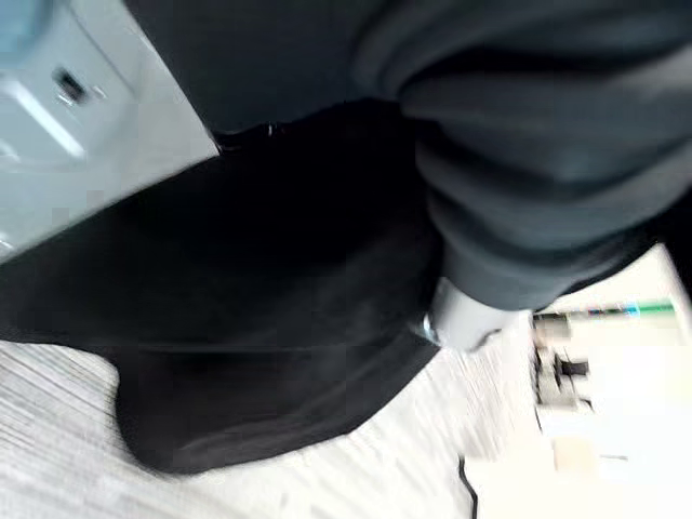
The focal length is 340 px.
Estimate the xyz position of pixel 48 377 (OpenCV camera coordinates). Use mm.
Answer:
(-421, 134, 467)

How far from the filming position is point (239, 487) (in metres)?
0.716

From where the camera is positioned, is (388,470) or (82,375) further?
(388,470)

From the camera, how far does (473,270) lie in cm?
7.9

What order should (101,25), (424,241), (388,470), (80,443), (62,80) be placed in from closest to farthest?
1. (424,241)
2. (101,25)
3. (62,80)
4. (80,443)
5. (388,470)

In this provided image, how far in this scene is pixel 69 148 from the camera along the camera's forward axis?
25.7 centimetres

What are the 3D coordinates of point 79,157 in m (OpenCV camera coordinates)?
(-0.211, -0.095, 0.261)

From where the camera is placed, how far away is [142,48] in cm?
19.1

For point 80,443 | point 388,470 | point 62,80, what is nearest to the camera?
point 62,80

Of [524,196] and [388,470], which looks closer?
[524,196]

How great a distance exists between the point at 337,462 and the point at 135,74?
41.51 inches

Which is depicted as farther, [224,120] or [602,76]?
[224,120]

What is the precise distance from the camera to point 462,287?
8.4 cm

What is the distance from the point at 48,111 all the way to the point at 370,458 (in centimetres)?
121.9

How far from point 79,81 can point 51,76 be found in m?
0.022

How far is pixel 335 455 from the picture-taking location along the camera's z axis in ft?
3.305

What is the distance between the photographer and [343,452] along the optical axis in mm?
1043

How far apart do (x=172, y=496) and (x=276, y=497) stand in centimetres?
27.6

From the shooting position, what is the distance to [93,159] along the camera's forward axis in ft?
0.849

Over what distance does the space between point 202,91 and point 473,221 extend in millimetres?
58

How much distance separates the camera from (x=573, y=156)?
4.7cm

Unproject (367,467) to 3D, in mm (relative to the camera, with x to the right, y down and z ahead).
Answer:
(48, 635, 1153)
